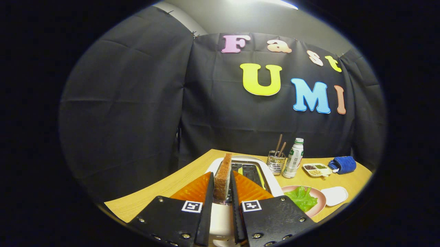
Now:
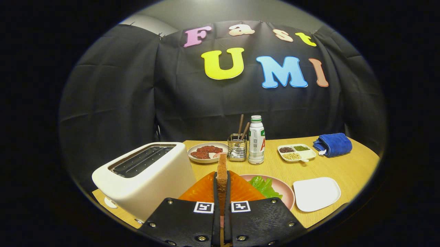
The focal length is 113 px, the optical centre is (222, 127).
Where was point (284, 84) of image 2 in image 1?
[312, 109]
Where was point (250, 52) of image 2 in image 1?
[285, 72]
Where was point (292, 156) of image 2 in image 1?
[315, 172]
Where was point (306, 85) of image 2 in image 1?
[329, 111]
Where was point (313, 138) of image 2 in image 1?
[328, 159]
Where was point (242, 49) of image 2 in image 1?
[280, 68]
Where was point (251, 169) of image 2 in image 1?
[287, 181]
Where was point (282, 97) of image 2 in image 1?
[308, 120]
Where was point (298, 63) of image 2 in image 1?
[325, 89]
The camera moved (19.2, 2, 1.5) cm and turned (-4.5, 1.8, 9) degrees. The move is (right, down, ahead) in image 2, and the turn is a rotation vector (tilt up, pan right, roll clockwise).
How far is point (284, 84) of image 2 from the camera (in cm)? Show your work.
Same point in image 1: (312, 109)
Lens distortion: too large to triangulate
Depth by eye ~ 63.5 cm
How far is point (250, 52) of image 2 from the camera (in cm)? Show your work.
Same point in image 1: (285, 72)
Lens distortion: too large to triangulate
Depth by eye ~ 63.6 cm
